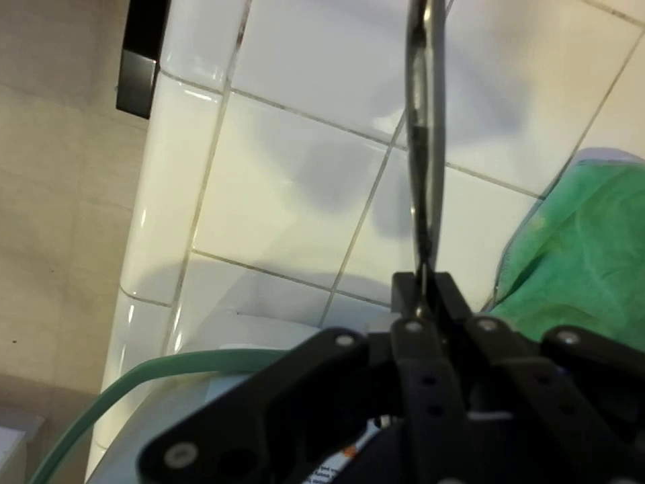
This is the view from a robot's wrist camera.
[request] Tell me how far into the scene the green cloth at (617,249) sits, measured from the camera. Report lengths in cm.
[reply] Around 32.8 centimeters.
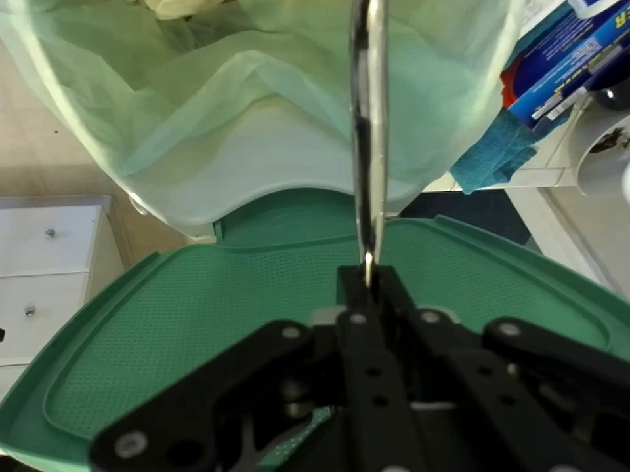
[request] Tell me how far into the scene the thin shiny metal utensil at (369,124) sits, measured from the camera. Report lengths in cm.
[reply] Around 14.6 centimeters.
